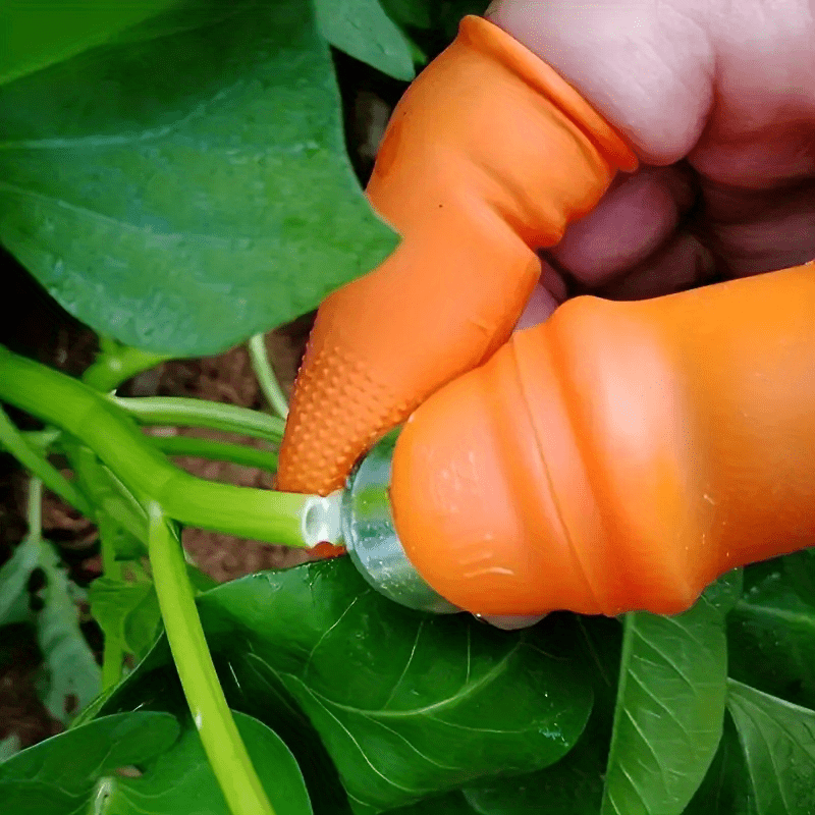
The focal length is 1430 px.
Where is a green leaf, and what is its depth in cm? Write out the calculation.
Position in the image: (63, 646)
Edges: (45, 542), (69, 721)
Size in pixels = sqrt((69 - 45)^2 + (721 - 542)^2) = 181 px
Physical size ≈ 2.9 cm
Depth = focal length * physical size / size in pixels = 1430 * 2.9 / 181 = 22.9 cm
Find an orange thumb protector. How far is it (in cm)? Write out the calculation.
Position in the image: (452, 250)
Edges: (306, 490), (546, 66)
Size in pixels = sqrt((546 - 306)^2 + (490 - 66)^2) = 487 px
Physical size ≈ 5.3 cm
Depth = focal length * physical size / size in pixels = 1430 * 5.3 / 487 = 15.6 cm
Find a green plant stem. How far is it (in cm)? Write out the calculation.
Position in the image: (203, 415)
Edges: (109, 398), (282, 429)
Size in pixels = sqrt((282 - 109)^2 + (429 - 398)^2) = 176 px
Physical size ≈ 2.5 cm
Depth = focal length * physical size / size in pixels = 1430 * 2.5 / 176 = 20.3 cm
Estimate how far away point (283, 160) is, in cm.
14.9
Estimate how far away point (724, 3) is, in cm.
15.6
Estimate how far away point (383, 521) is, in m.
0.150
